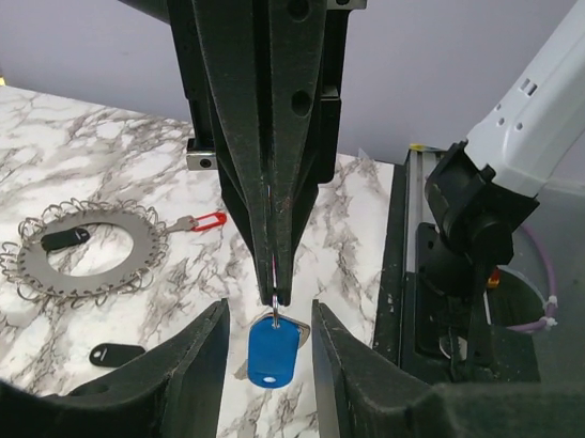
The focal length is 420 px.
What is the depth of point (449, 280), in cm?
41.9
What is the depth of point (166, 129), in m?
0.66
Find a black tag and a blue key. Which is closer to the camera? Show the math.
Black tag: at (57, 240), depth ≈ 44.2 cm
Blue key: at (274, 346), depth ≈ 17.7 cm
Compare the depths: 17.7 < 44.2
Answer: blue key
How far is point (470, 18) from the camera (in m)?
0.54
